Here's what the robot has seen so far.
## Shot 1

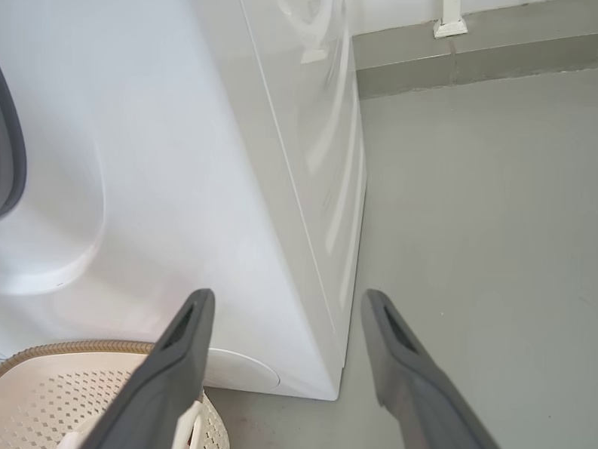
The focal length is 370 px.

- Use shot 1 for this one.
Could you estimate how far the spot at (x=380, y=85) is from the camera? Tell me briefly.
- Maybe 33.9 inches.
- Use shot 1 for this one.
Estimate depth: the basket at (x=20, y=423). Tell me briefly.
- It's 15.4 inches away.
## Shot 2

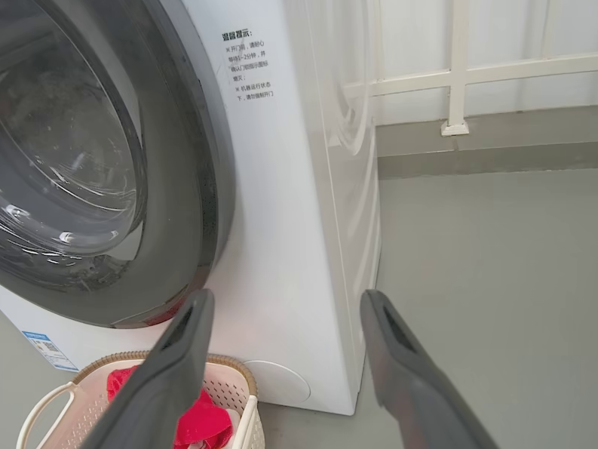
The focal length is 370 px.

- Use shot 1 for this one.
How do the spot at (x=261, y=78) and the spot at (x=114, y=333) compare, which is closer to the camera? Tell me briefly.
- The spot at (x=261, y=78) is nearer the lens.
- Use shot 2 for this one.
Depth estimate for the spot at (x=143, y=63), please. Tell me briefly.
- I'd say 9.6 inches.
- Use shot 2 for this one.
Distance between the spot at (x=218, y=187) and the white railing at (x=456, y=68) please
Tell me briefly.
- Straight line: 36.6 inches.
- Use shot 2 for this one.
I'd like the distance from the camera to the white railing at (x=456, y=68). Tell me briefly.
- Somewhere near 39.4 inches.
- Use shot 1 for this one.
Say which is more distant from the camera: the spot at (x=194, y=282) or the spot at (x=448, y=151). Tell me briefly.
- The spot at (x=448, y=151) sits farther back.
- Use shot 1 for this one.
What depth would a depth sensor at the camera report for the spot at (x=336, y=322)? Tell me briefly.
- That's 15.1 inches.
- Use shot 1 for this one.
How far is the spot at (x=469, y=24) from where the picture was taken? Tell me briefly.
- 34.7 inches.
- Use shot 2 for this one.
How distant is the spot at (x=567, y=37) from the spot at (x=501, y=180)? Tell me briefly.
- It's about 15.6 inches.
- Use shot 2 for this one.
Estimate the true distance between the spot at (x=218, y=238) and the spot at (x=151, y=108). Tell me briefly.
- Roughly 4.7 inches in a straight line.
